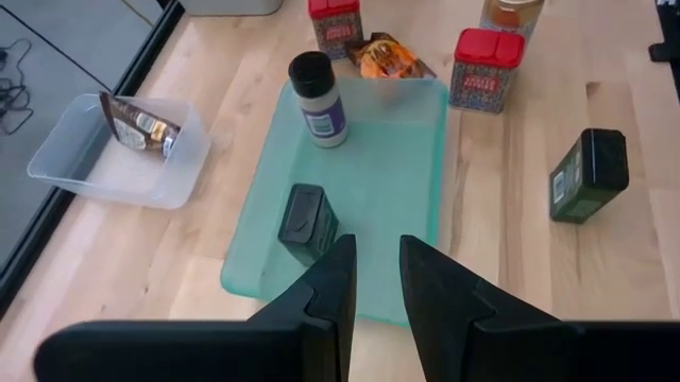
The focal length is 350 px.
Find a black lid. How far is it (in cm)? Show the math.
Pixel: (310, 69)
Opposite edges: (305, 53), (319, 96)
Span in the image = √((319 − 305)² + (96 − 53)²) = 45 px
Physical span ≈ 4.5 cm
Depth = focal length × physical span / span in the image = 350 × 4.5 / 45 = 35.0 cm
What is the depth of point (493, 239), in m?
0.348
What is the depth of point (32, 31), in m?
2.243
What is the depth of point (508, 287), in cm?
32.6
